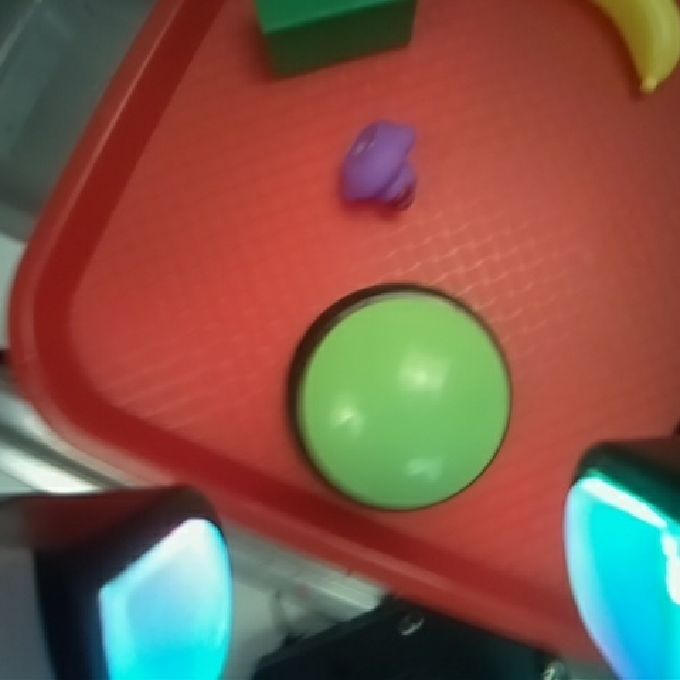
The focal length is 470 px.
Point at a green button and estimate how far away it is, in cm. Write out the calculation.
Position in the image: (401, 398)
Edges: (288, 398), (510, 398)
Span in pixels = 510 − 288 = 222 px
Physical span ≈ 7.6 cm
Depth = focal length × physical span / span in pixels = 470 × 7.6 / 222 = 16.1 cm
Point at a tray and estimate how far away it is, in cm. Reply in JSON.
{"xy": [145, 284], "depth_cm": 17.9}
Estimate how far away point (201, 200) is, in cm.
18.2
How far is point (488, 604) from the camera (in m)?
0.171
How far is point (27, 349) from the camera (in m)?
0.158
